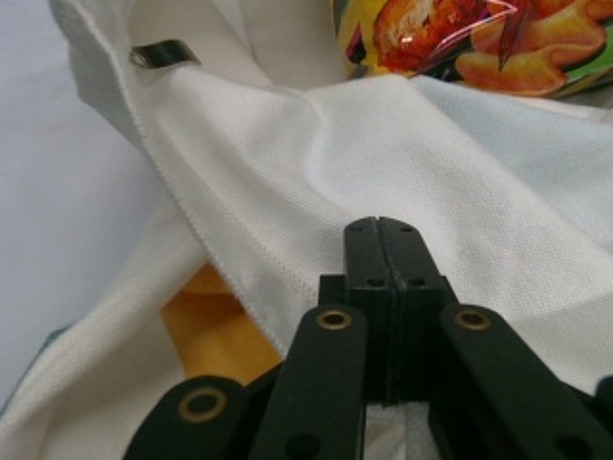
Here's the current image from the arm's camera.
Who's closer to the camera, the spot at 592,98 or the spot at 479,137?
=> spot at 479,137
does the spot at 464,71 sit further than 270 millimeters away from the lens
=> nope
Give me the range from the camera to the chips bag located at 502,37. [mm]
=> 138
Camera distance of the spot at 594,83 in mm?
=> 161
Depth estimate for the spot at 133,342, please. [mm]
=> 128
Find the depth of the spot at 71,428. [mm]
=> 109
depth of the spot at 265,284
[mm]
=> 101
